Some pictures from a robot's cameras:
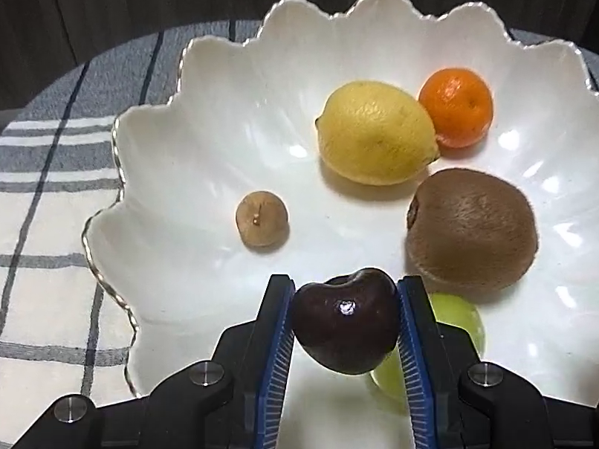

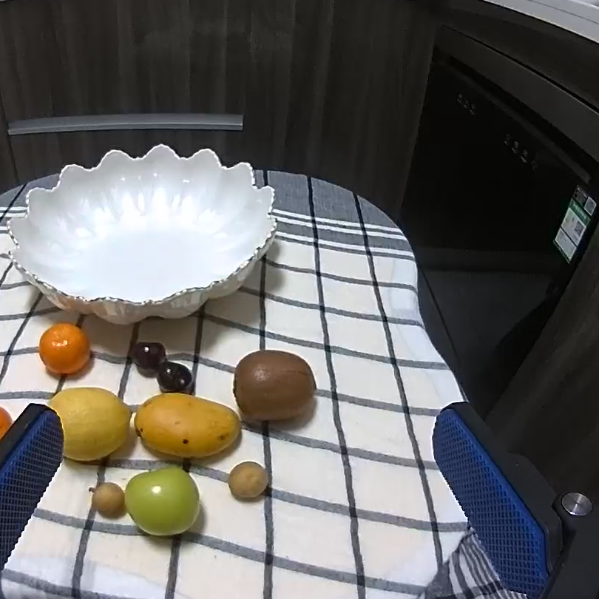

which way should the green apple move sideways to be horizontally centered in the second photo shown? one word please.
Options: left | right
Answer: right
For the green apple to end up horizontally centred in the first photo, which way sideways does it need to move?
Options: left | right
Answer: left
